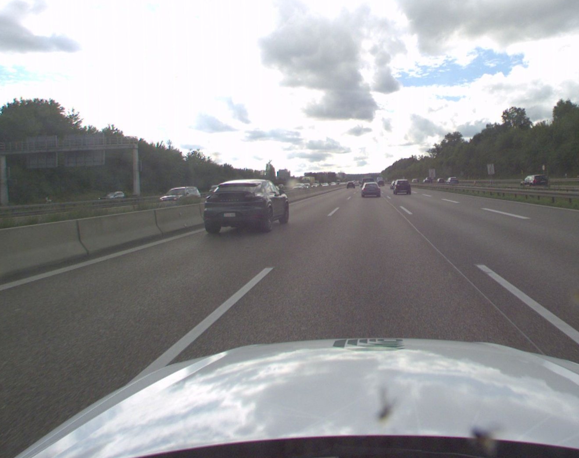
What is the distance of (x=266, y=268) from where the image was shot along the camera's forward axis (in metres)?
7.76

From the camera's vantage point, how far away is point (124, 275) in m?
8.00

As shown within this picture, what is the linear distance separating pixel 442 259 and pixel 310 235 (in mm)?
5076

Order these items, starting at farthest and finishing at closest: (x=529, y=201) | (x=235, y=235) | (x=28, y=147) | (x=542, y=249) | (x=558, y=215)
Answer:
(x=28, y=147) > (x=529, y=201) > (x=558, y=215) > (x=235, y=235) > (x=542, y=249)

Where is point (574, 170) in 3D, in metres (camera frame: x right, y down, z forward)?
(37.00, -7.18, 49.14)

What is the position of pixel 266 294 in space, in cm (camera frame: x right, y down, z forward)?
(-24, 86, 610)

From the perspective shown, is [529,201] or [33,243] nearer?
[33,243]

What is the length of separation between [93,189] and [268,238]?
79.6 metres

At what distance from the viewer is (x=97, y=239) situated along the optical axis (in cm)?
1130

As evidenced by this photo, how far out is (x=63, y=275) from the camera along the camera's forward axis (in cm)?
838

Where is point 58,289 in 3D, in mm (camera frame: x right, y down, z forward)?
(-3366, 837, 7326)

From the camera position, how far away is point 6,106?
253 feet

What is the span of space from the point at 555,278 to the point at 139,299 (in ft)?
19.3

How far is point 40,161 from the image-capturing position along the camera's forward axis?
196 ft

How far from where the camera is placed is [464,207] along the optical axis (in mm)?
20361

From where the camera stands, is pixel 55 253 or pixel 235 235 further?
pixel 235 235

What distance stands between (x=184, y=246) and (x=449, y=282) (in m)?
7.41

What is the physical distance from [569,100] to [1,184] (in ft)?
287

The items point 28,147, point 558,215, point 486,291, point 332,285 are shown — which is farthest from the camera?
point 28,147

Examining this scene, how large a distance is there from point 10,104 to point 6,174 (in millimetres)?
24223

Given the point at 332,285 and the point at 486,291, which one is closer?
the point at 486,291

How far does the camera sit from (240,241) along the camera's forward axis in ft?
38.0

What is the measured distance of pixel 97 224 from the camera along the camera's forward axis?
11337 millimetres
